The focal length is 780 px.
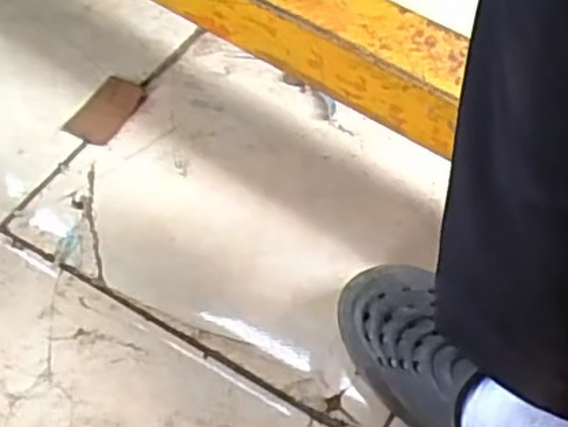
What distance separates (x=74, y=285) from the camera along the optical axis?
0.679m

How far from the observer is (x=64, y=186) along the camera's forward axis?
74.5 centimetres

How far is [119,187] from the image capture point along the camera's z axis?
746 mm

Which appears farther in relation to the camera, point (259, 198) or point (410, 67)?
point (259, 198)

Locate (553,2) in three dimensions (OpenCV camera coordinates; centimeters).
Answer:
(13.4, -10.5, 38.5)

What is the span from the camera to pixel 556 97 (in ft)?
1.334

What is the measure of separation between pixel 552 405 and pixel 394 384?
0.450ft

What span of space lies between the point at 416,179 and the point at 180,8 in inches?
10.86

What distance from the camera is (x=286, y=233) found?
716mm

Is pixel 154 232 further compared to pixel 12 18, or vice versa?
pixel 12 18

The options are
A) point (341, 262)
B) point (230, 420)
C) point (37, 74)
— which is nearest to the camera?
point (230, 420)

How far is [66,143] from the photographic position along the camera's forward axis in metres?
0.768

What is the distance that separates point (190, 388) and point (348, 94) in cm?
27.9

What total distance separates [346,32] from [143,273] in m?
0.274

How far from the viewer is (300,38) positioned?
657mm

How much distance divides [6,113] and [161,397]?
0.339 metres

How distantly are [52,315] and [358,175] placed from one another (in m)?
0.314

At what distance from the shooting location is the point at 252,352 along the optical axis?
653 mm

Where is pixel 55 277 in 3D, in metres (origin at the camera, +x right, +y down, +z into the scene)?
(-0.201, 0.056, 0.685)

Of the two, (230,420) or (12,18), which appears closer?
(230,420)

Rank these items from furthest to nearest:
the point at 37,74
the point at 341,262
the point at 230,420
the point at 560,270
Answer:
the point at 37,74 → the point at 341,262 → the point at 230,420 → the point at 560,270

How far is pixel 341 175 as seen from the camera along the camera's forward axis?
76.1 centimetres

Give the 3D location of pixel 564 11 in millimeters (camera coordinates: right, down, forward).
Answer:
(137, -98, 378)
